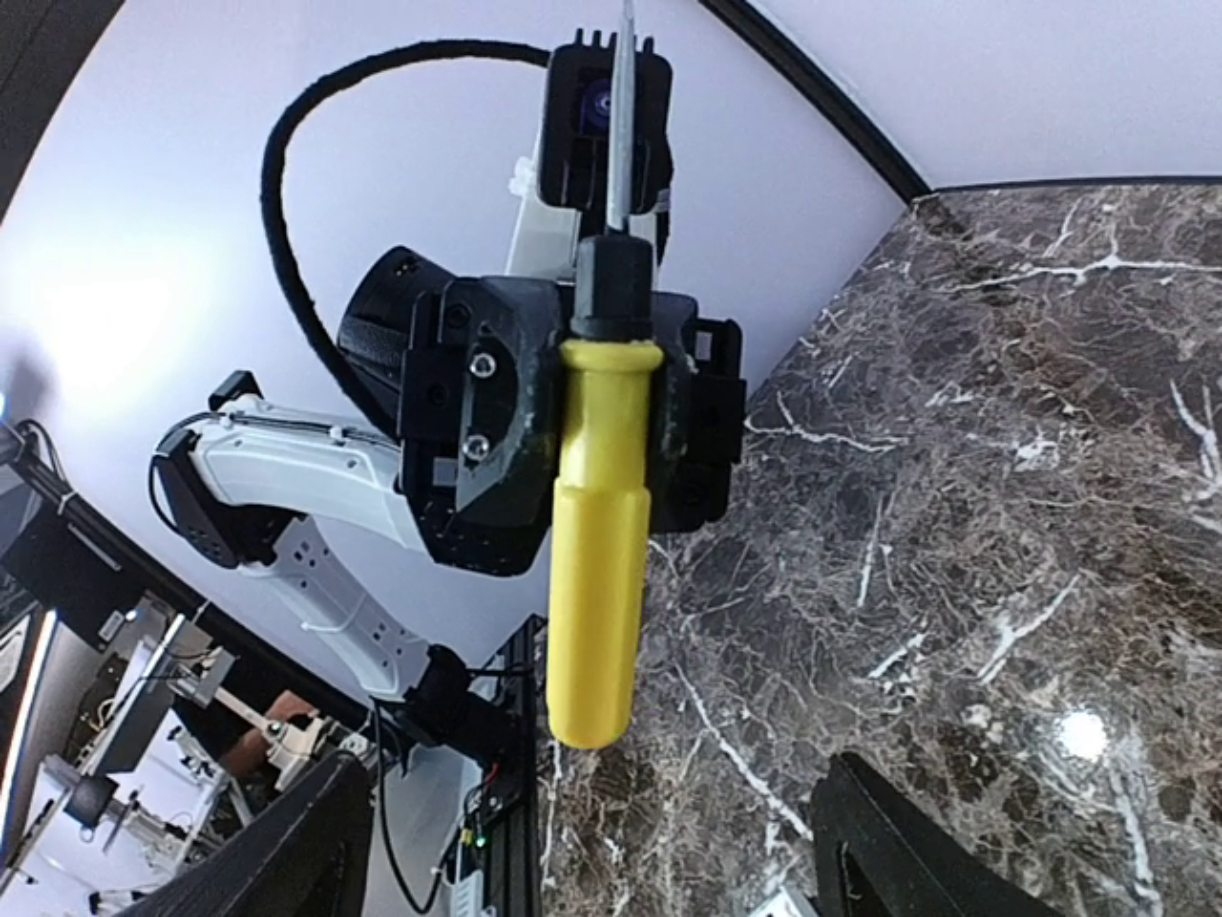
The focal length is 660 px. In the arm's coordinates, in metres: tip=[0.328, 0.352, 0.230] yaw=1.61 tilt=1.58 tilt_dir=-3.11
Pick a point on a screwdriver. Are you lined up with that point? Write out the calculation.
Screwdriver: pixel (594, 556)
Spot straight below the gripper: below the image
Error right in the image ≈ 0.017 m
Error up in the image ≈ 0.033 m
Image right, in the arm's axes = (cos(yaw), sin(yaw)) = (cos(1.61), sin(1.61)) = (-0.039, 0.999)
Image up, in the arm's axes = (-sin(yaw), cos(yaw)) = (-0.999, -0.039)
Move = error right × image right + error up × image up = 0.017 × (-0.039, 0.999) + 0.033 × (-0.999, -0.039) = (-0.034, 0.016) m
Target = tip + move = (0.328, 0.352) + (-0.034, 0.016) = (0.294, 0.368) m
Distance to move = √((-0.034)² + 0.016²) = 0.038 m
Lined up (within 0.02 m)? 0.038 ≥ 0.02, so no
